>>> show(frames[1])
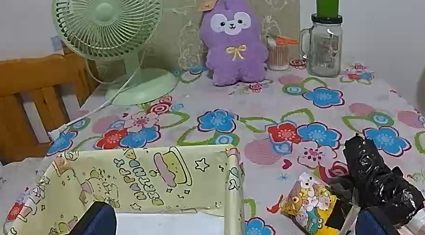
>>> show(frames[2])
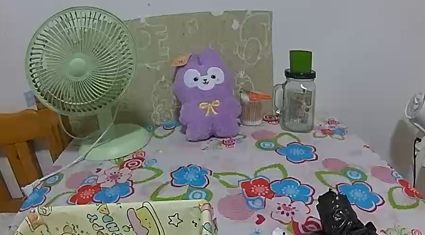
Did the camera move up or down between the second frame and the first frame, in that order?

down

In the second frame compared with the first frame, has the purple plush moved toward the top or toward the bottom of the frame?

toward the bottom

